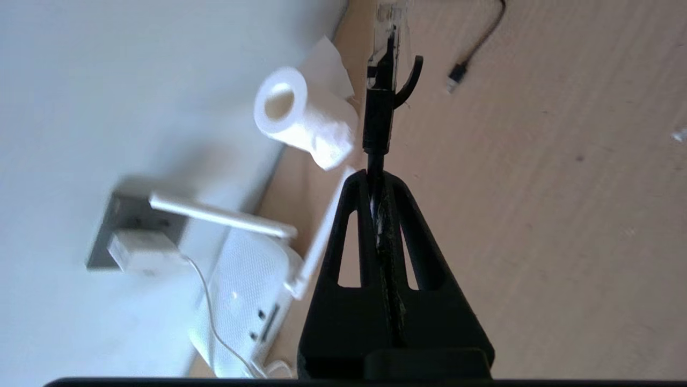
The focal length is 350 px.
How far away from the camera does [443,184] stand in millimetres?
350

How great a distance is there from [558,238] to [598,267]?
0.034 metres

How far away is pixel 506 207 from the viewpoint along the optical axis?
1.031ft

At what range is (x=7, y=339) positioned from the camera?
0.339m

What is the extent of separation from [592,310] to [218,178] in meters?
0.401

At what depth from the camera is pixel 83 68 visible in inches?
11.57

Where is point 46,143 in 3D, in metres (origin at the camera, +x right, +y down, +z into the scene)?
(-0.259, -0.046, 0.298)

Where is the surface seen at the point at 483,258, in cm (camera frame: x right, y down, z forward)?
(12.9, 5.7, 32.0)

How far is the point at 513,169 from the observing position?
12.40 inches

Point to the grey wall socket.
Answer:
(116, 212)

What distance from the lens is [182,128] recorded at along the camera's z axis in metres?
0.372

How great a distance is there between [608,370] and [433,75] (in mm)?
303

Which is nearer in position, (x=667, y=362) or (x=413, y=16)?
(x=667, y=362)

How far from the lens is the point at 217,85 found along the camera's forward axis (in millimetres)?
380

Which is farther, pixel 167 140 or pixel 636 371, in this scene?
pixel 167 140

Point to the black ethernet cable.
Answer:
(377, 124)

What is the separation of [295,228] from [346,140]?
0.435ft

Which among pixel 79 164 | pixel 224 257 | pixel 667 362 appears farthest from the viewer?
pixel 224 257

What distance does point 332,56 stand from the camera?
0.414 m

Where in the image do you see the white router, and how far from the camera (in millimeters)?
(239, 290), 444 millimeters

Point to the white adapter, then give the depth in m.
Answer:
(141, 253), 0.360 m
